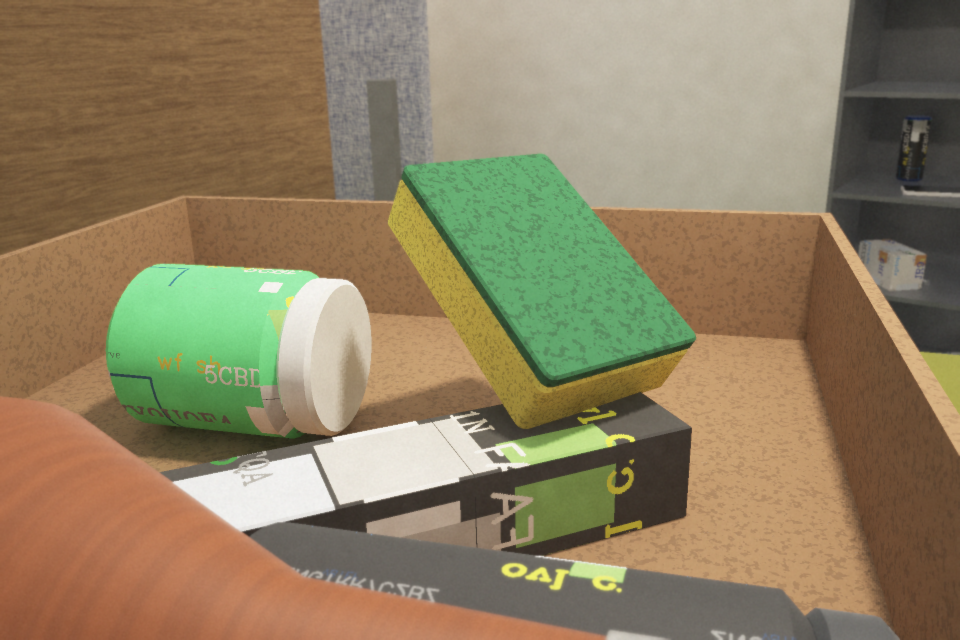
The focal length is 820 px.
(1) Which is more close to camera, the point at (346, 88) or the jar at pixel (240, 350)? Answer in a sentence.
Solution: Weighing the point at (346, 88) against the jar at pixel (240, 350) for camera distance, the nearer is the jar at pixel (240, 350).
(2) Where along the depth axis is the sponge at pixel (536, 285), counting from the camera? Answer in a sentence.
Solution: The range from the camera to the sponge at pixel (536, 285) is 30cm.
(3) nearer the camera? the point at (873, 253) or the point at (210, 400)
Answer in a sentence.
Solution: Of the point at (873, 253) and the point at (210, 400), the one in front from the camera's view is the point at (210, 400).
